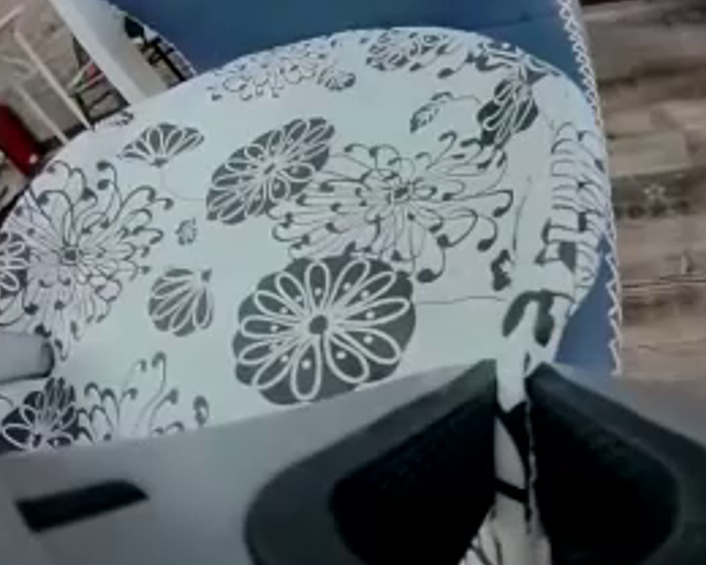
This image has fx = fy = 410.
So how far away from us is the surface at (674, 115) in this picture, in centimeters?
56.3 centimeters
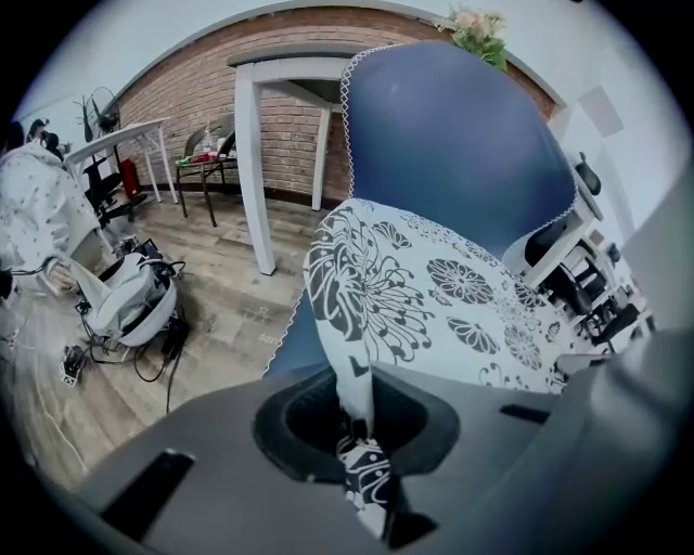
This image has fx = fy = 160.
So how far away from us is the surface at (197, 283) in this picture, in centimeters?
57.8 centimeters
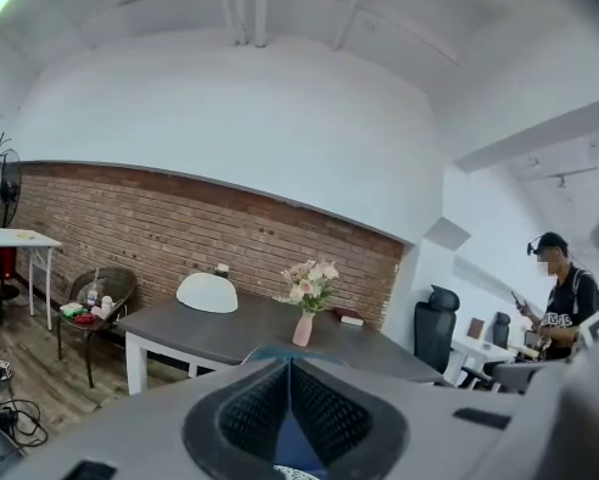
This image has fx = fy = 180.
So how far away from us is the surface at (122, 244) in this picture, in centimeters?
105.4 centimeters
